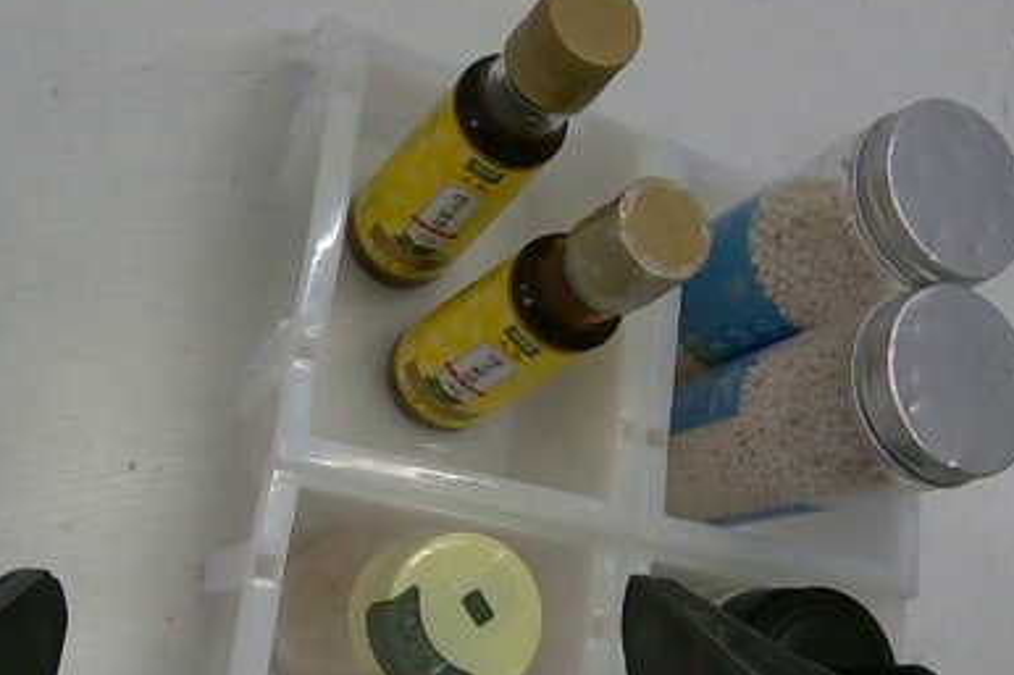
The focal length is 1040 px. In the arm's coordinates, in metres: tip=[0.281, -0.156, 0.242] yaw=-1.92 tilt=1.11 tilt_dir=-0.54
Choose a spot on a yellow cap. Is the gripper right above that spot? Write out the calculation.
Yellow cap: pixel (571, 43)
Going straight down, the gripper lands at: (124, 640)
Offset right in the picture ≈ 0.081 m
Offset up in the picture ≈ 0.146 m
Picture right, in the arm's axes = (cos(yaw), sin(yaw)) = (cos(-1.92), sin(-1.92)) = (-0.342, -0.940)
Picture up, in the arm's axes = (-sin(yaw), cos(yaw)) = (0.940, -0.342)
Move = offset right · picture right + offset up · picture up = 0.081 · (-0.342, -0.940) + 0.146 · (0.940, -0.342) = (0.110, -0.126) m
Target = tip + move = (0.281, -0.156) + (0.110, -0.126) = (0.391, -0.282) m
Distance to move = √(0.110² + (-0.126)²) = 0.167 m
Lined up (within 0.02 m)? 0.167 ≥ 0.02, so no
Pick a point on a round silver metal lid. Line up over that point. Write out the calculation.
Round silver metal lid: pixel (947, 379)
Going straight down, the gripper lands at: (124, 640)
Offset right in the picture ≈ 0.202 m
Offset up in the picture ≈ 0.071 m
Picture right, in the arm's axes = (cos(yaw), sin(yaw)) = (cos(-1.92), sin(-1.92)) = (-0.342, -0.940)
Picture up, in the arm's axes = (-sin(yaw), cos(yaw)) = (0.940, -0.342)
Move = offset right · picture right + offset up · picture up = 0.202 · (-0.342, -0.940) + 0.071 · (0.940, -0.342) = (-0.002, -0.214) m
Target = tip + move = (0.281, -0.156) + (-0.002, -0.214) = (0.279, -0.370) m
Distance to move = √((-0.002)² + (-0.214)²) = 0.214 m
Already lined up (within 0.02 m)? 0.214 ≥ 0.02, so no
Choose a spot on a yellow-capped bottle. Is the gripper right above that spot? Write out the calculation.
Yellow-capped bottle: pixel (489, 135)
Going straight down, the gripper lands at: (124, 640)
Offset right in the picture ≈ 0.081 m
Offset up in the picture ≈ 0.143 m
Picture right, in the arm's axes = (cos(yaw), sin(yaw)) = (cos(-1.92), sin(-1.92)) = (-0.342, -0.940)
Picture up, in the arm's axes = (-sin(yaw), cos(yaw)) = (0.940, -0.342)
Move = offset right · picture right + offset up · picture up = 0.081 · (-0.342, -0.940) + 0.143 · (0.940, -0.342) = (0.107, -0.125) m
Target = tip + move = (0.281, -0.156) + (0.107, -0.125) = (0.388, -0.281) m
Distance to move = √(0.107² + (-0.125)²) = 0.165 m
Lined up (within 0.02 m)? 0.165 ≥ 0.02, so no
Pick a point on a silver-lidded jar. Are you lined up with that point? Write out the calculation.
Silver-lidded jar: pixel (915, 200)
Going straight down, the gripper lands at: (124, 640)
Offset right in the picture ≈ 0.196 m
Offset up in the picture ≈ 0.125 m
Picture right, in the arm's axes = (cos(yaw), sin(yaw)) = (cos(-1.92), sin(-1.92)) = (-0.342, -0.940)
Picture up, in the arm's axes = (-sin(yaw), cos(yaw)) = (0.940, -0.342)
Move = offset right · picture right + offset up · picture up = 0.196 · (-0.342, -0.940) + 0.125 · (0.940, -0.342) = (0.050, -0.227) m
Target = tip + move = (0.281, -0.156) + (0.050, -0.227) = (0.331, -0.383) m
Distance to move = √(0.050² + (-0.227)²) = 0.232 m
Lined up (within 0.02 m)? 0.232 ≥ 0.02, so no
